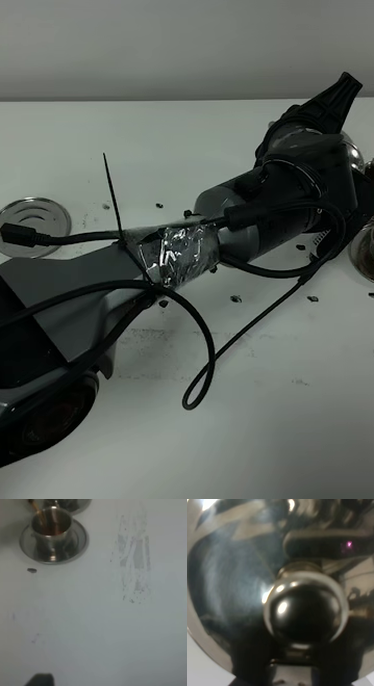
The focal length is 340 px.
The surface at (x=174, y=622) is at a depth of forty-two centimetres.
The surface at (x=168, y=642) is at a depth of forty centimetres.
The surface at (x=55, y=648) is at a depth of forty centimetres.
